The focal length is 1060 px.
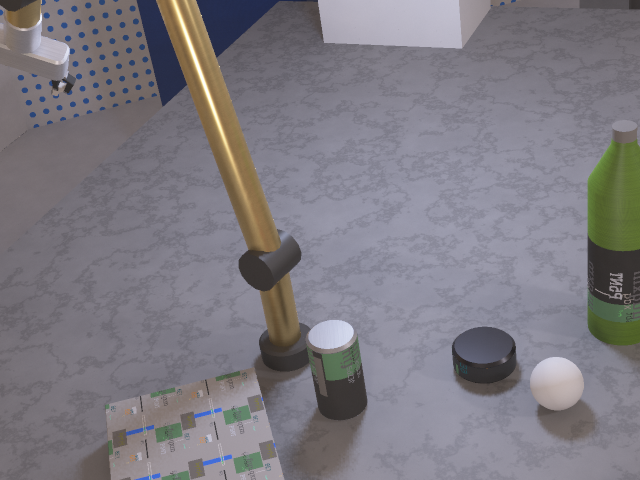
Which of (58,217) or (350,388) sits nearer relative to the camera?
(350,388)

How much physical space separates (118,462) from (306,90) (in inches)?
44.52

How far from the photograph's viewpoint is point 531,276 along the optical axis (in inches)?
62.44

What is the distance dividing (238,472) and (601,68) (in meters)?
1.261

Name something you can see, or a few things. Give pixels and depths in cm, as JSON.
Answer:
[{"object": "can", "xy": [484, 355], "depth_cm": 139.9}]

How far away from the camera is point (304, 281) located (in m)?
1.657

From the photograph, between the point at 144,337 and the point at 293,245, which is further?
the point at 144,337

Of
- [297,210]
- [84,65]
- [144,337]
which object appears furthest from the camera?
[84,65]

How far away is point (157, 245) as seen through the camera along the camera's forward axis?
1.806 meters

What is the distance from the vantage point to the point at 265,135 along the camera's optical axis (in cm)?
209.0

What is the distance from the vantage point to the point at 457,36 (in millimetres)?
2291

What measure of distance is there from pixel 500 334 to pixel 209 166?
787 millimetres

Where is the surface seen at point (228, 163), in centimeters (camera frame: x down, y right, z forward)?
(-9.6, -11.5, 133.1)

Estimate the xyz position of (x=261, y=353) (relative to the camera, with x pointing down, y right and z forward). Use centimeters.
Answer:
(16.0, -8.2, 149.1)

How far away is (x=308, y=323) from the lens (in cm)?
156.6

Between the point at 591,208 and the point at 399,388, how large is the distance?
1.134 ft

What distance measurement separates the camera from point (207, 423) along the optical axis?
133.0 centimetres

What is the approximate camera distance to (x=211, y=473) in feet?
4.122
